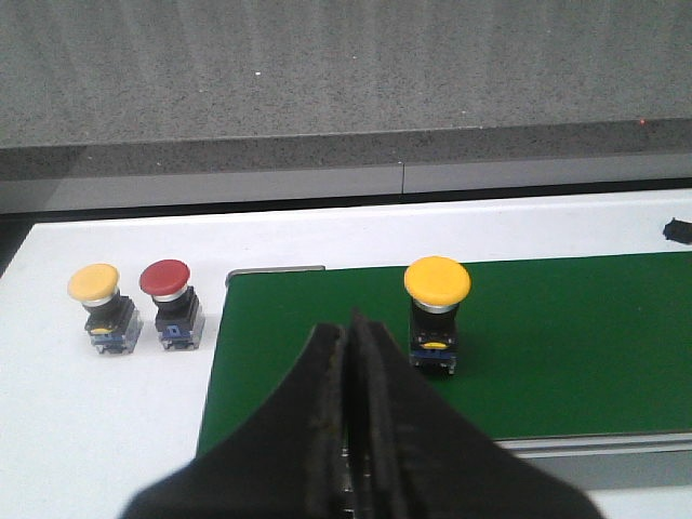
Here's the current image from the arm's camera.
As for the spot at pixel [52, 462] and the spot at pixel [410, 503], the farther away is the spot at pixel [52, 462].
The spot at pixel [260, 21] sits 78 cm from the camera.
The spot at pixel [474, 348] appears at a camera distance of 36 cm.
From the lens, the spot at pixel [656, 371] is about 34 cm away.
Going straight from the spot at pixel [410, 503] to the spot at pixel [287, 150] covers 50 cm.
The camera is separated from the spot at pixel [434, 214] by 59 cm.
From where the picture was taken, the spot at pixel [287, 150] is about 55 cm away.
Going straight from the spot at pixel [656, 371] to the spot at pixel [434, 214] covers 29 cm.
